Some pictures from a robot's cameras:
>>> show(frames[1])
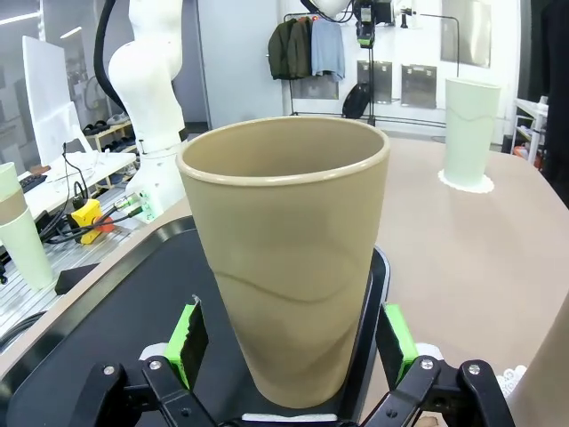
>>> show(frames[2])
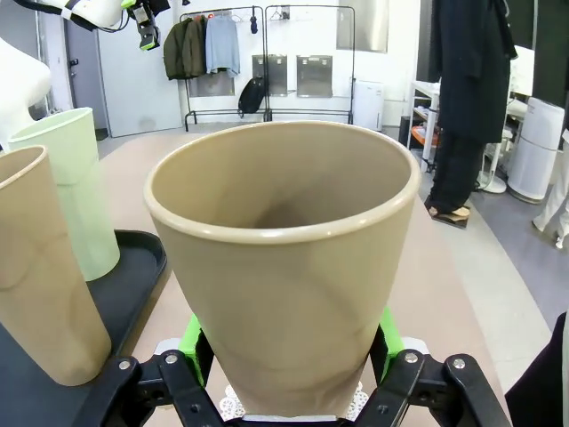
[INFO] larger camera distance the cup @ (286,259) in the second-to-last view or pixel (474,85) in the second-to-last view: pixel (474,85) in the second-to-last view
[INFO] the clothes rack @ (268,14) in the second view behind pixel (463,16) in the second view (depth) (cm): 183.5
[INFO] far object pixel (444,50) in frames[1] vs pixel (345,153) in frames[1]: pixel (444,50) in frames[1]
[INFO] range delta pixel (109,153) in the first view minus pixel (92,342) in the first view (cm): 78.3
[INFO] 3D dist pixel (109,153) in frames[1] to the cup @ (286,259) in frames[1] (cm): 113.5
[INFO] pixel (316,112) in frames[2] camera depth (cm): 377.3
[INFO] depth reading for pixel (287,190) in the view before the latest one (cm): 8.9
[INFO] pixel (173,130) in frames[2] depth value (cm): 379.9
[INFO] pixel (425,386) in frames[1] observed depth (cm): 7.9
